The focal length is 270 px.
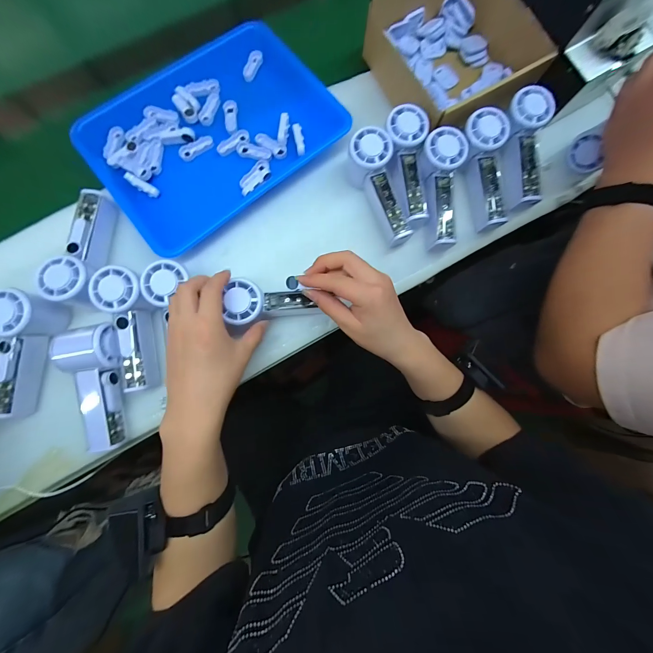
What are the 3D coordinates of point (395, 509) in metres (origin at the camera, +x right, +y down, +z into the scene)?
(0.067, 0.179, 0.269)

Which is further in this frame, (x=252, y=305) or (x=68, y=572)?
(x=68, y=572)

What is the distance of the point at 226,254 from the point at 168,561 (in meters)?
0.368

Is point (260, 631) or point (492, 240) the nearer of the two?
point (260, 631)

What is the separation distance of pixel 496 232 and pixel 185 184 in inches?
18.49

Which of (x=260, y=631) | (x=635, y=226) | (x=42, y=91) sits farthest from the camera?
(x=42, y=91)

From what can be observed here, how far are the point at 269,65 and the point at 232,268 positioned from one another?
0.330 meters

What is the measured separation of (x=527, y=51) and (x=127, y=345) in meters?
0.693

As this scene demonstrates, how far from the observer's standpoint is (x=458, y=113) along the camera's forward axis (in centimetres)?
36.7

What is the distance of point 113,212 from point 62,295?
13.3 cm

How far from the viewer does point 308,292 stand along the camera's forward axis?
1.037 feet

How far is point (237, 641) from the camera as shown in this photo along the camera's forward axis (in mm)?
211

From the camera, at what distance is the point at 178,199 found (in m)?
0.402

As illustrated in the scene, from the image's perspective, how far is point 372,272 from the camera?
28.5 cm

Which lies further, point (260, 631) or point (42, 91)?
point (42, 91)

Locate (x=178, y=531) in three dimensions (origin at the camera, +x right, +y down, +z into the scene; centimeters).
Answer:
(-14.6, 20.2, 27.0)

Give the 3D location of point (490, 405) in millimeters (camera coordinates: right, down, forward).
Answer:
(224, 108, 374)

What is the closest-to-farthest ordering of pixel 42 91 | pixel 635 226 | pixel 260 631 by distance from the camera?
pixel 260 631
pixel 635 226
pixel 42 91

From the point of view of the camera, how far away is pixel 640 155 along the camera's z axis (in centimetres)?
30.7

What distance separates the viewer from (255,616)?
22.2 centimetres

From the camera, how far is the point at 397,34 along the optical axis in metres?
0.428

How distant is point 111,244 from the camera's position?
382 mm

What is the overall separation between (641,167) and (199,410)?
1.799 ft
